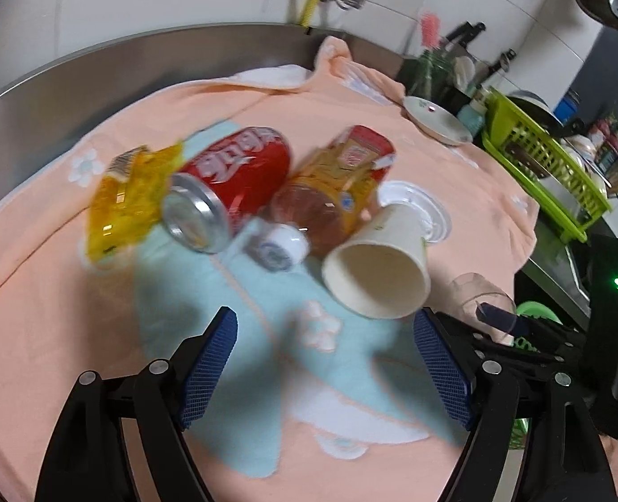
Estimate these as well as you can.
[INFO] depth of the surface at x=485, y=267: 29.3 centimeters
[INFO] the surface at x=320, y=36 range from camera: 45.6 centimeters
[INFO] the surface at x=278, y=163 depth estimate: 21.0 centimeters
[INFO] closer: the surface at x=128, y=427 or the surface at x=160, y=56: the surface at x=128, y=427
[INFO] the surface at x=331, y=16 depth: 46.4 centimeters
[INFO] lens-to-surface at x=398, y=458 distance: 14.6 centimeters
